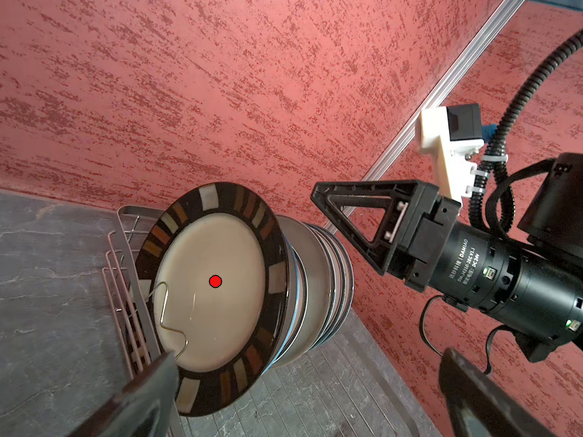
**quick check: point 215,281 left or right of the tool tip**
Left

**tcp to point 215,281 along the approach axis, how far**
17.2cm

